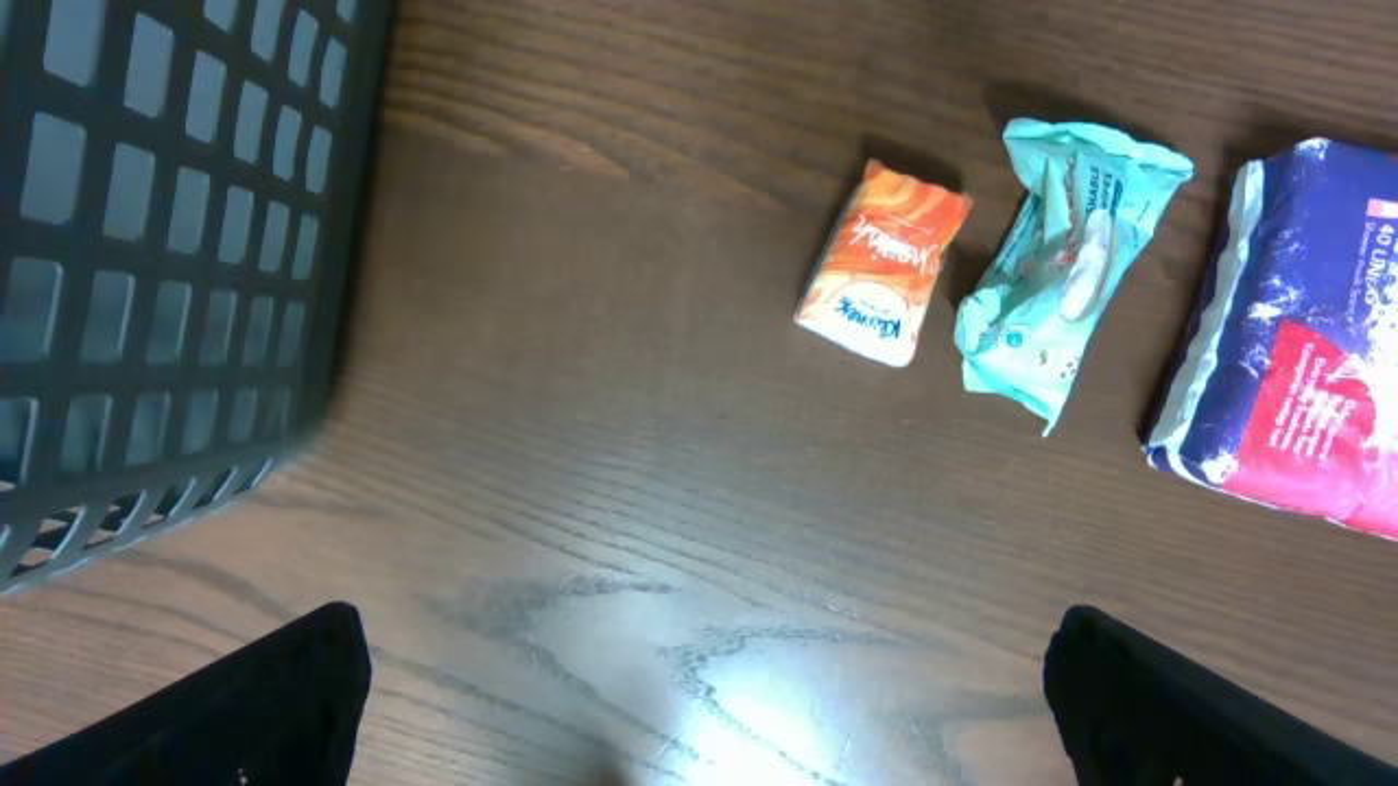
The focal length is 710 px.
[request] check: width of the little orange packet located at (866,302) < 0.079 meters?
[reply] Yes.
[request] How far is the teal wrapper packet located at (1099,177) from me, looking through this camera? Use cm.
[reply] 27.1 centimeters.
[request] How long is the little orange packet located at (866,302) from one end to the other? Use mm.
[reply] 73 millimeters.
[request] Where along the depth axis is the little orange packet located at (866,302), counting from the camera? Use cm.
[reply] 28.6 centimeters.
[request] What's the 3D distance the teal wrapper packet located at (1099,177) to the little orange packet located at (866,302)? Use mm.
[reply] 100 millimeters.
